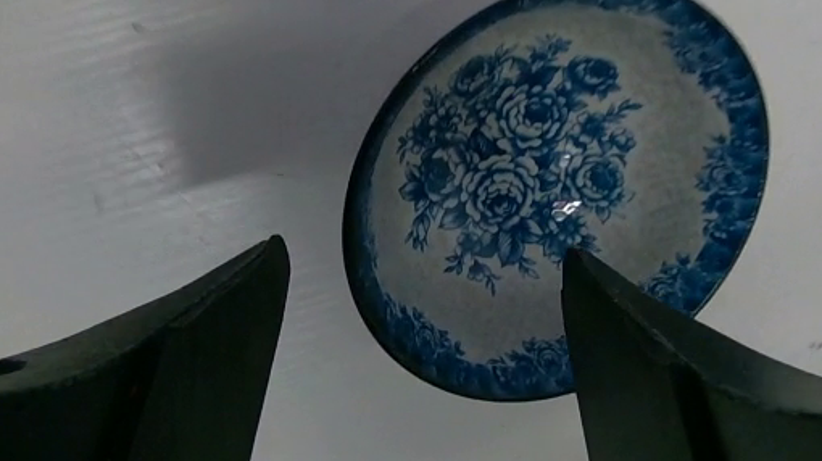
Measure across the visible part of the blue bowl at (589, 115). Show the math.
True span ≈ 11.6 cm
Edges: (357, 306), (748, 62)
Span in pixels = √((748 - 357)² + (306 - 62)²) = 461 px
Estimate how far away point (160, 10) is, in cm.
16.6
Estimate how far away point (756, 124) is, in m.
0.169
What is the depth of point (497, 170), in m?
0.204
